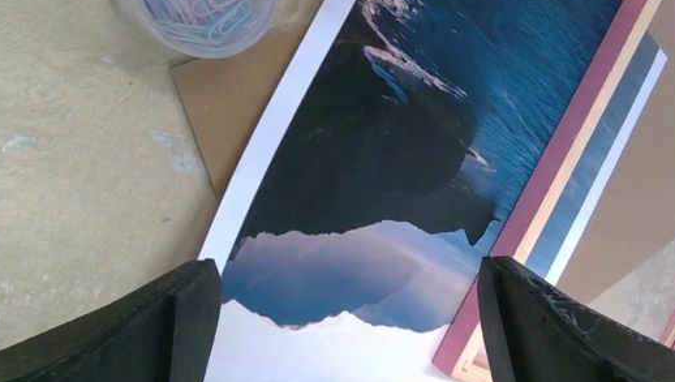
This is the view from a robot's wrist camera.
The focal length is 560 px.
nearest to cam (the spot at pixel [602, 378]|the spot at pixel [329, 175]): The spot at pixel [602, 378].
the spot at pixel [340, 141] → the spot at pixel [329, 175] length: 2 centimetres.
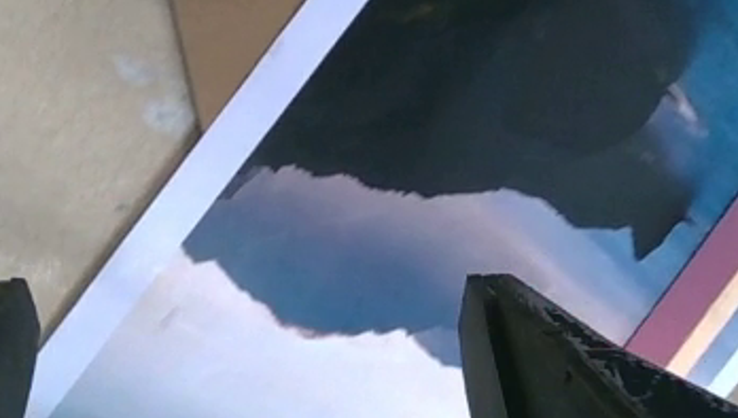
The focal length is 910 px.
nearest to cam (the spot at pixel [287, 238]|the spot at pixel [30, 77]): The spot at pixel [30, 77].
the spot at pixel [493, 160] → the spot at pixel [9, 90] length: 16 centimetres.
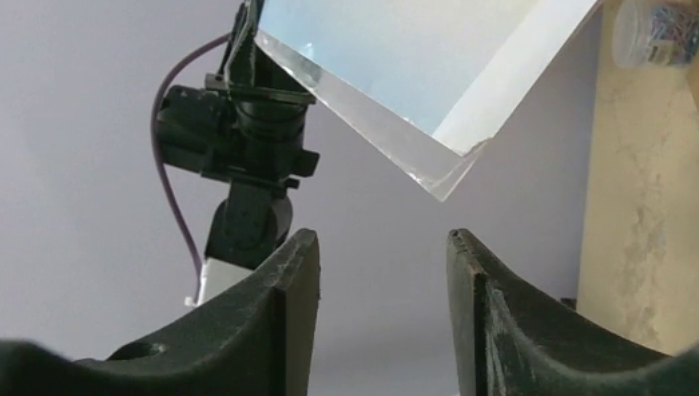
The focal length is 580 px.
nearest to cam (the spot at pixel [338, 30]|the spot at pixel [647, 242]): The spot at pixel [338, 30].
the spot at pixel [615, 273] → the spot at pixel [338, 30] length: 52 centimetres.
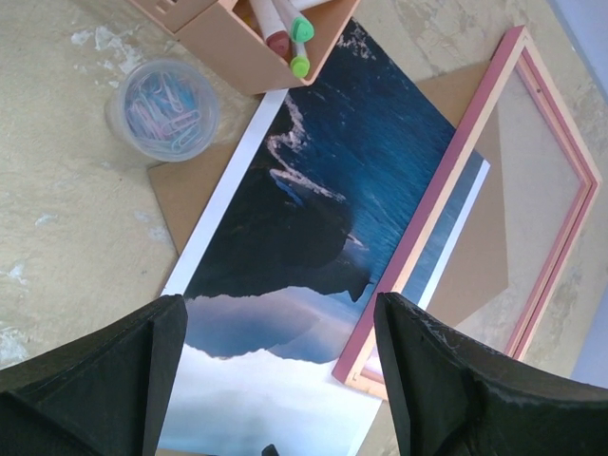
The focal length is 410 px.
nearest to cam (the spot at pixel [47, 51]|the spot at pixel [111, 355]): The spot at pixel [111, 355].
the spot at pixel [25, 90] → the spot at pixel [222, 386] length: 26 centimetres.
